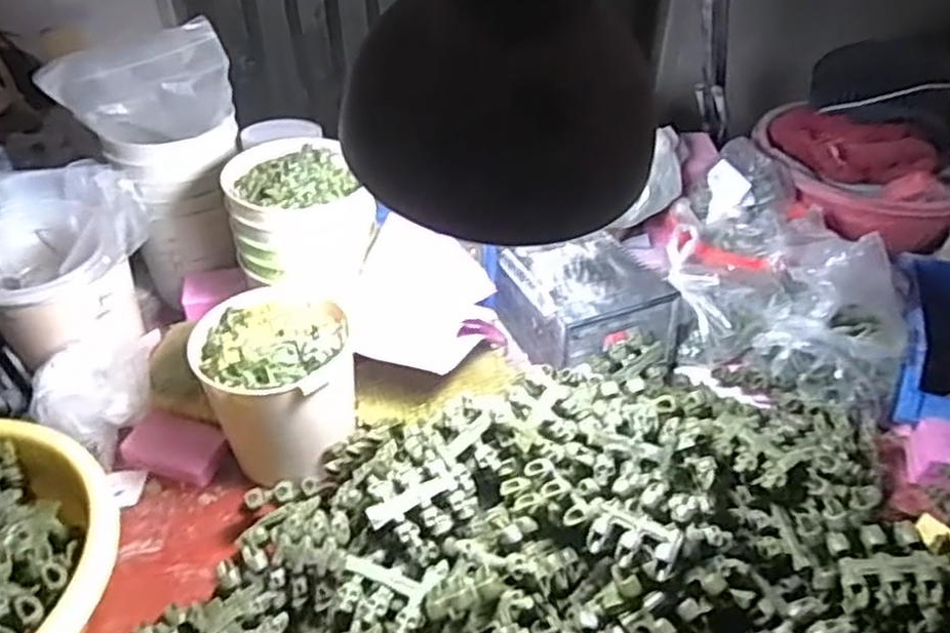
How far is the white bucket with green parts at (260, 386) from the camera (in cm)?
56.0
